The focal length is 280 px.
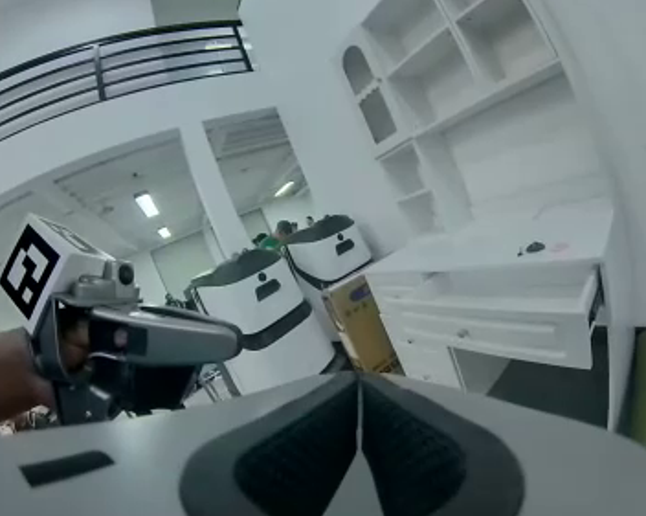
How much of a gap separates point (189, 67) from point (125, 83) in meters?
0.69

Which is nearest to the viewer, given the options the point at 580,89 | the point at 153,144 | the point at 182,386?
the point at 182,386

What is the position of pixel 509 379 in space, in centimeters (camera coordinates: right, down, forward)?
(90.7, 62.7, 115.0)

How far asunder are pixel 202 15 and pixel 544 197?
3866 mm

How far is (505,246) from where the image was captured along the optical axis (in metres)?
0.79

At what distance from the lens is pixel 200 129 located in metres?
2.34

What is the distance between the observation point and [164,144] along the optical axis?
2.69 meters

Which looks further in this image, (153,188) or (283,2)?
(153,188)

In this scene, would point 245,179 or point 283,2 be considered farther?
point 245,179

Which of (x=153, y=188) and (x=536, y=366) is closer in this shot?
(x=536, y=366)

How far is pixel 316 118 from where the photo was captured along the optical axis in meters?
2.15

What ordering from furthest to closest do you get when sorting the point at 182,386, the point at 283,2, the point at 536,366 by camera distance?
the point at 283,2, the point at 536,366, the point at 182,386

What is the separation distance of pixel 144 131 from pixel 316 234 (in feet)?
6.00

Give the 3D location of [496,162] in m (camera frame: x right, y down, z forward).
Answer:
(0.806, -0.442, 1.094)

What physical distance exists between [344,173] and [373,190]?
0.34m

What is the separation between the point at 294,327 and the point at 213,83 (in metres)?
2.44

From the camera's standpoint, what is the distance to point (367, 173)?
190.8 cm

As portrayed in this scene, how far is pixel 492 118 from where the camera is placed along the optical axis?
3.335 ft

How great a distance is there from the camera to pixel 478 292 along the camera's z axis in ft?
2.90

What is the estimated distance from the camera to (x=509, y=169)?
3.459 feet

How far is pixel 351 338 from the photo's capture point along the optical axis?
159.3 cm

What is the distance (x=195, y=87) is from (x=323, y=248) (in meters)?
2.06

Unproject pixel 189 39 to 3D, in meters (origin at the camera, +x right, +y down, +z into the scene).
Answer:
(-1.560, -2.374, 2.450)
